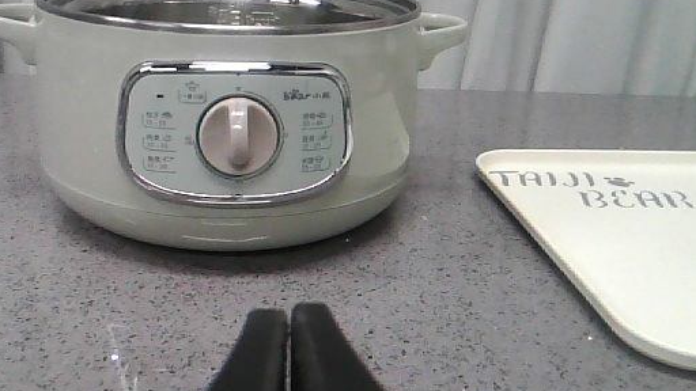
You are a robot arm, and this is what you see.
> If the robot was trying to centre the pot at pixel (222, 114), did its aim overshoot to the left?
No
> Which side of the image centre has room free of the large cream-white rectangular plastic tray at pixel (635, 224), left or right?
Left
> Between the pot at pixel (222, 114) and the image centre, which has the smaller pixel x-coordinate, the centre or the object?
The object
